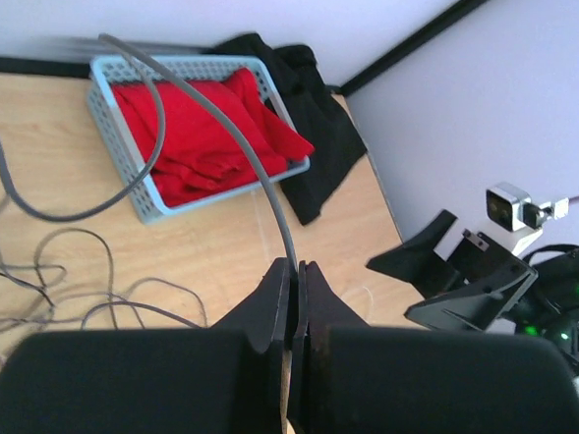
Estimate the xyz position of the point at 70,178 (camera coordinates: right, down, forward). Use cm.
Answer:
(-27.0, -4.8, 47.6)

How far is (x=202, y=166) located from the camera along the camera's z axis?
0.540 meters

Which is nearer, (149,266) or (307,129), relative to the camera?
(149,266)

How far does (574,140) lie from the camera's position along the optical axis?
2.364 feet

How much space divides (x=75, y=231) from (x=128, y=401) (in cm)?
49.4

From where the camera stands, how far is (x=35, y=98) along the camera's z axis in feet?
1.575

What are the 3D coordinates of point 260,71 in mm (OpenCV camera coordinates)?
(-50, -248, 659)

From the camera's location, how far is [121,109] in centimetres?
48.7

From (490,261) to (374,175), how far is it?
22.15 inches

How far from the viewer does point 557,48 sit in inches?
28.30

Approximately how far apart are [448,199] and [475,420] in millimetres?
939

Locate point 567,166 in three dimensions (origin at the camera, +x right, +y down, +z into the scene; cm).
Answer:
(53.7, -9.8, 73.4)

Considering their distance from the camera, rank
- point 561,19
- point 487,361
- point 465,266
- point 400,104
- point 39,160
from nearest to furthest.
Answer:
point 487,361 < point 465,266 < point 39,160 < point 561,19 < point 400,104

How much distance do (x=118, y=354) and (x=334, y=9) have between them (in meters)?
0.746

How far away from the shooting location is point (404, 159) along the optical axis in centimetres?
95.4

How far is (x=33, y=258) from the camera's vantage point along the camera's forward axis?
42.4cm

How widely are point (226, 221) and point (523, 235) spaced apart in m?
0.405

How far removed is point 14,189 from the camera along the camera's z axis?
433mm

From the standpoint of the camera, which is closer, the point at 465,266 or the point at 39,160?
the point at 465,266

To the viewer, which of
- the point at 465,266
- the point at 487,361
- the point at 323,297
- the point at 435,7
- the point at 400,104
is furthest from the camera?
the point at 400,104

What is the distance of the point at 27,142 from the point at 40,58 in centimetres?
13.9

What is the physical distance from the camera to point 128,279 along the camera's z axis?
1.587ft

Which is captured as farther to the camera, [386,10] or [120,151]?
[386,10]
